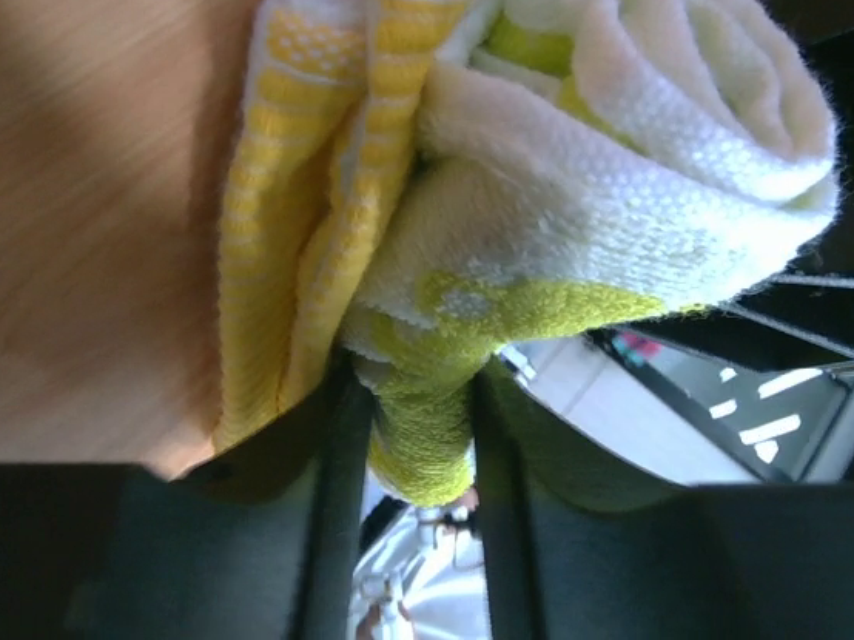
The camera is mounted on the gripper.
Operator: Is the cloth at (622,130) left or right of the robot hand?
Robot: Right
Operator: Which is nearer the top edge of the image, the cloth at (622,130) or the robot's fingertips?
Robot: The cloth at (622,130)
